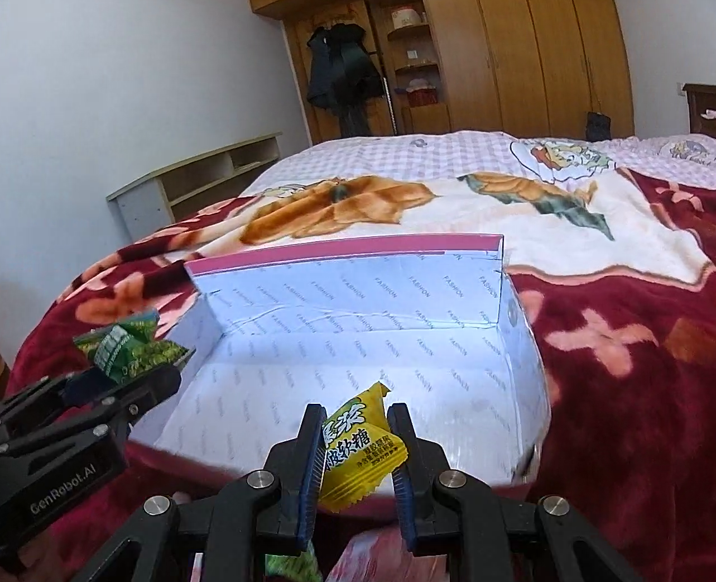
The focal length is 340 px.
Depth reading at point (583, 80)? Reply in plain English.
Point (583, 80) is at a depth of 188.8 centimetres.
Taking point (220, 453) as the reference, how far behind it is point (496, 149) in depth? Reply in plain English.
How much farther point (496, 149) is than point (220, 453) from the camera: 57.1 centimetres.
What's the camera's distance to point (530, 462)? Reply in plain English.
The camera is separated from point (530, 462) by 12.2 centimetres.
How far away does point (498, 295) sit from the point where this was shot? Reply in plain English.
Along the camera's viewing axis, point (498, 295) is 24.6 centimetres out.
